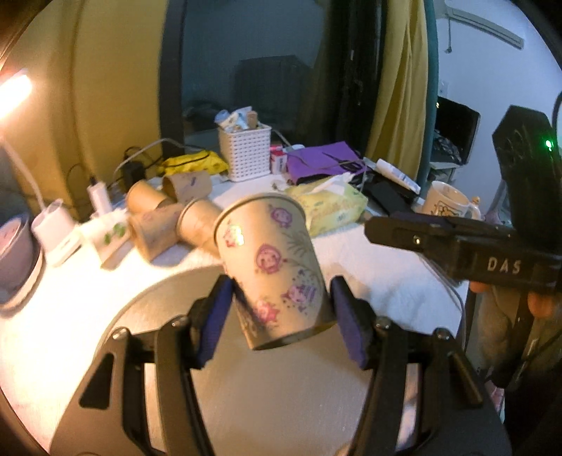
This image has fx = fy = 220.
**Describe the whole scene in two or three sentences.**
A black gripper is holding a flower-patterned cylinder over a white table in a room with yellow curtains and a dark window. Behind it on the table are several brown cylindrical items, a white perforated basket, a purple item and other clutter. A lamp glows on the left, and part of a black device and someone's fingers can be seen on the right.

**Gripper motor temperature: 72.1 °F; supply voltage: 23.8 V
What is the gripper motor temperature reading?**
72.1 °F

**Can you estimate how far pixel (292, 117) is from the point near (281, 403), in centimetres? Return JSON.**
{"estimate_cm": 90.5}

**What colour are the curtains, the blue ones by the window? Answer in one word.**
Yellow

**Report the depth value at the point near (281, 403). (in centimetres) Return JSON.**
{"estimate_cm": 14.6}

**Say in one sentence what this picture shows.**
A robot gripper holds a tilted, cream-coloured cylindrical container with a purple and pink flower pattern above a cluttered white table.

